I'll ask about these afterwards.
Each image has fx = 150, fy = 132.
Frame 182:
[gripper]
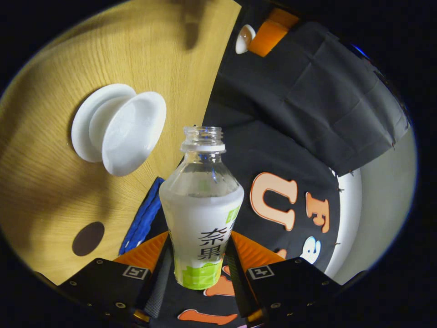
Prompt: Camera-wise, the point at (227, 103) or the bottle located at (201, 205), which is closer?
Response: bottle located at (201, 205)

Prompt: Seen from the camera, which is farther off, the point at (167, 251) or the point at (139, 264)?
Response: point at (167, 251)

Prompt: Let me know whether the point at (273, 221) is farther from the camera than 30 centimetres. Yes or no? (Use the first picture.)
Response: yes

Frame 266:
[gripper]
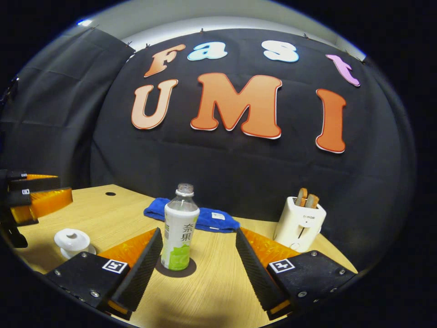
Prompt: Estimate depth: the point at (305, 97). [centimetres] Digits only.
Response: 50.6

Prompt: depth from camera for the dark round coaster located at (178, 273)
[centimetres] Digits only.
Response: 22.1

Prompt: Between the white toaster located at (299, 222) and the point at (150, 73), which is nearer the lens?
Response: white toaster located at (299, 222)

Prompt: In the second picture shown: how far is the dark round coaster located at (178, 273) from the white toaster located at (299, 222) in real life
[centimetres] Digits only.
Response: 34.2

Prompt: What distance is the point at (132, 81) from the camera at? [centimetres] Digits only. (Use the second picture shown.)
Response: 71.5

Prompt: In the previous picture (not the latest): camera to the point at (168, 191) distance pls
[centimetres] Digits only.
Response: 8.8

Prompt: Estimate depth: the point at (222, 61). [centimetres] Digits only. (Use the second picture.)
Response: 58.8

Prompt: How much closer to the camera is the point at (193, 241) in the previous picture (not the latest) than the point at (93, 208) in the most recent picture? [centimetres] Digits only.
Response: 29.4

